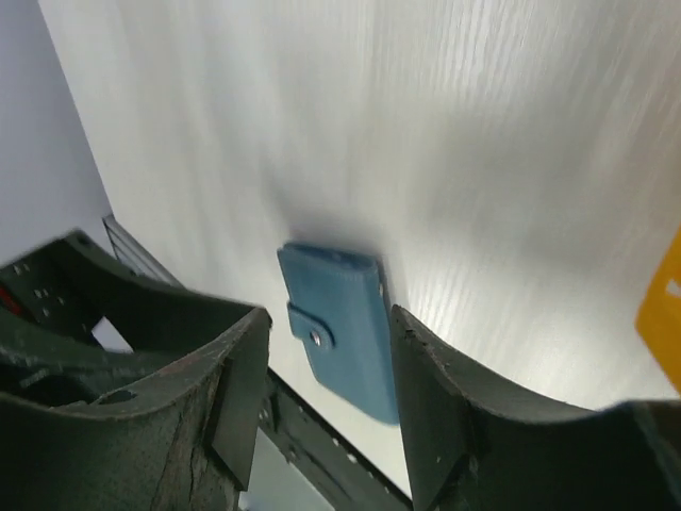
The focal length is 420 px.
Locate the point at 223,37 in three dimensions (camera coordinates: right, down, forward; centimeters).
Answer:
(-6.2, -11.9, 22.2)

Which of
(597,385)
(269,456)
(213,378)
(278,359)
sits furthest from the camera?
(269,456)

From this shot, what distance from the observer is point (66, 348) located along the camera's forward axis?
0.515ft

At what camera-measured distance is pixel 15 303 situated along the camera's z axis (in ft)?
0.595

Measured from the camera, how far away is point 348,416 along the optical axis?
0.315m

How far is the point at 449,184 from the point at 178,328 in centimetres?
16.8

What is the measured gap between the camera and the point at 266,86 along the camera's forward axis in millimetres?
214

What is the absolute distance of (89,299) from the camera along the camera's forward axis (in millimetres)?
225

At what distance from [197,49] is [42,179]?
1.364 feet

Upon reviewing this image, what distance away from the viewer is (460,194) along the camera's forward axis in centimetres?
15.9

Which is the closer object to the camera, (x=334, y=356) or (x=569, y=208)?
(x=569, y=208)

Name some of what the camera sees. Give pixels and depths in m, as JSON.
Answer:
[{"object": "card holder", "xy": [343, 325], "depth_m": 0.227}]

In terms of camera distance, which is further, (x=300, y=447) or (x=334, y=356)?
(x=300, y=447)

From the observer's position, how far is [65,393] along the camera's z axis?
0.160 metres

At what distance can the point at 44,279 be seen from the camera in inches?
7.95

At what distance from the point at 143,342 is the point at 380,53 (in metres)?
0.197

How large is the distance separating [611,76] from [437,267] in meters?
0.095

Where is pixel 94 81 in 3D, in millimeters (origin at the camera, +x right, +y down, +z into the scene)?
(-237, -171, 397)
